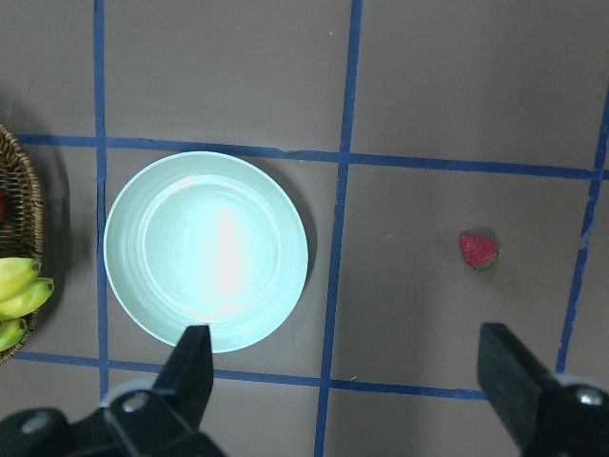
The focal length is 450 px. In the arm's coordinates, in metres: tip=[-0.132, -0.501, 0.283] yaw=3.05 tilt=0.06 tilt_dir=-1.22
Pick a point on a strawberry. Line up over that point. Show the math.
Strawberry: pixel (479, 249)
Spot straight below the gripper: (337, 222)
Error right in the image ≈ 0.130 m
Error up in the image ≈ -0.023 m
Image right, in the arm's axes = (cos(yaw), sin(yaw)) = (cos(3.05), sin(3.05)) = (-0.996, 0.091)
Image up, in the arm's axes = (-sin(yaw), cos(yaw)) = (-0.091, -0.996)
Move = error right · image right + error up · image up = 0.130 · (-0.996, 0.091) + (-0.023) · (-0.091, -0.996) = (-0.127, 0.035) m
Goal = tip + move = (-0.132, -0.501) + (-0.127, 0.035) = (-0.259, -0.466) m
Length of the move = √((-0.127)² + 0.035²) = 0.132 m
Lined up before moving (within 0.02 m)? 0.132 ≥ 0.02, so no
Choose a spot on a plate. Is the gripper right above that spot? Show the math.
Plate: pixel (206, 240)
Spot straight below the gripper: (337, 222)
Error right in the image ≈ -0.130 m
Error up in the image ≈ -0.015 m
Image right, in the arm's axes = (cos(yaw), sin(yaw)) = (cos(3.05), sin(3.05)) = (-0.996, 0.091)
Image up, in the arm's axes = (-sin(yaw), cos(yaw)) = (-0.091, -0.996)
Move = error right · image right + error up · image up = -0.130 · (-0.996, 0.091) + (-0.015) · (-0.091, -0.996) = (0.131, 0.003) m
Goal = tip + move = (-0.132, -0.501) + (0.131, 0.003) = (-0.001, -0.498) m
Length of the move = √(0.131² + 0.003²) = 0.131 m
Lined up (within 0.02 m)? 0.131 ≥ 0.02, so no
